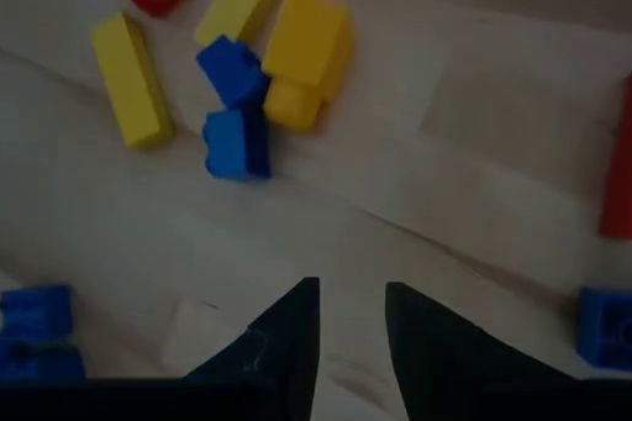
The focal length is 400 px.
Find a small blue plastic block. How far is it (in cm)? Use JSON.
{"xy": [228, 62], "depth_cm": 19.4}
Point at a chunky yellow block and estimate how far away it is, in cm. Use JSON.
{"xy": [119, 42], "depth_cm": 22.7}
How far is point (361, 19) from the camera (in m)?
0.210
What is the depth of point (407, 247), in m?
0.207
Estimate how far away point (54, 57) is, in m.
0.255
